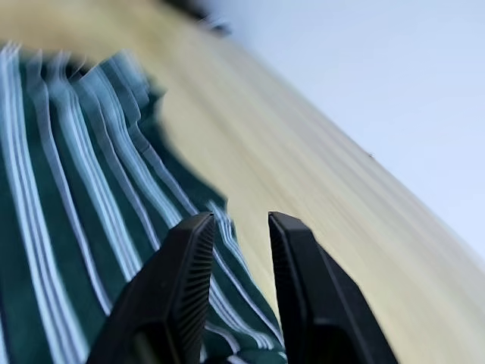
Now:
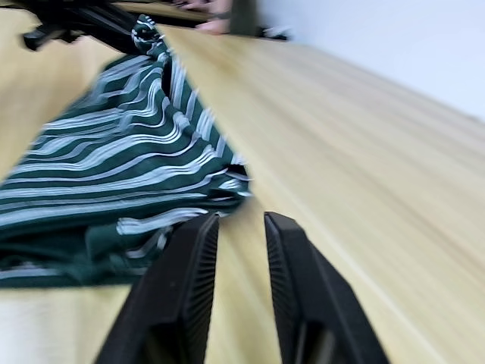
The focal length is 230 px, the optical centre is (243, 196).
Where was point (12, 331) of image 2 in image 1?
out of view
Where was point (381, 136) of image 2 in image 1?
[288, 153]
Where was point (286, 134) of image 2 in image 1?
[193, 127]
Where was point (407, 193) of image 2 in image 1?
[299, 217]
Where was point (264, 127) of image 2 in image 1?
[169, 110]
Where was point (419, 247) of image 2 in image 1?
hidden
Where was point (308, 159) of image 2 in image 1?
[212, 162]
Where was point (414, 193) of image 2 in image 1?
[305, 218]
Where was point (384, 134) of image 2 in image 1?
[291, 152]
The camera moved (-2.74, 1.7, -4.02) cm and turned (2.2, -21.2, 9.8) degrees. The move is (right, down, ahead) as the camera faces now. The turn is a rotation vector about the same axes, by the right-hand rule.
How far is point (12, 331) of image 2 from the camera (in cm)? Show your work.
In image 1: out of view, so can't triangulate
Estimated depth: about 11.4 cm
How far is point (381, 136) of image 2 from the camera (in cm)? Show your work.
In image 1: (288, 153)
Lens distortion: small
Without the rotation = (288, 153) rotated by (-2.2, 21.2, -9.8) degrees = (378, 140)
Shift in y = 140 - 136 = 4 px, too small to triangulate
Estimated depth: about 36.3 cm
